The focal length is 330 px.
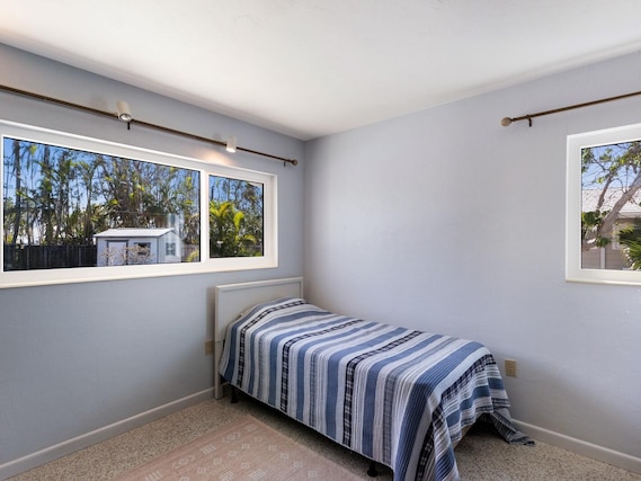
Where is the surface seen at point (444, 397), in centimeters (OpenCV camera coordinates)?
(60, 76, 157)

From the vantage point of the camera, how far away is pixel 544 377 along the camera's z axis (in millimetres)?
2003

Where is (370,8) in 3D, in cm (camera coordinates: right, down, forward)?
(22, -105, 147)

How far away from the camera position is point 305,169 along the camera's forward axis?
11.1 feet

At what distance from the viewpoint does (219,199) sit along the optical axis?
2794mm

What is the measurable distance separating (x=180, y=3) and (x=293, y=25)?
0.51 meters

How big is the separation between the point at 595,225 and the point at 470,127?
39.1 inches

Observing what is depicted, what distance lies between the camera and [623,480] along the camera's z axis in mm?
1666

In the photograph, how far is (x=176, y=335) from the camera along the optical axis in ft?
7.92

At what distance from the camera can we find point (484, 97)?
224 centimetres

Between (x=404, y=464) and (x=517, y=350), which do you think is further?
(x=517, y=350)

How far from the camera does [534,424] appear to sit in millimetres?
2034

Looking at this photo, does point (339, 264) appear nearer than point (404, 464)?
No

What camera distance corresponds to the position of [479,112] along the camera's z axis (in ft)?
7.42

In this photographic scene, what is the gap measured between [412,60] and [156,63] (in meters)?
1.50

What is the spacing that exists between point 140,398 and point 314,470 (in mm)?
1284

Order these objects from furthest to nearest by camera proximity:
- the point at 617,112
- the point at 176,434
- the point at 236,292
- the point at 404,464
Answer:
the point at 236,292 → the point at 176,434 → the point at 617,112 → the point at 404,464

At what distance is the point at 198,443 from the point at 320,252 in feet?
6.02

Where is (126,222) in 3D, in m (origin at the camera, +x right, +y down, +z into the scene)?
(-1.35, -0.12, 2.29)

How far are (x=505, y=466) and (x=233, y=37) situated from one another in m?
2.72

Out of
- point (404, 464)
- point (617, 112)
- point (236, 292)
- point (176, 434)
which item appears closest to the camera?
point (404, 464)

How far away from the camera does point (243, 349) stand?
2450mm

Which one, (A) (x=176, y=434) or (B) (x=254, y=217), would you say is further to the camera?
(B) (x=254, y=217)
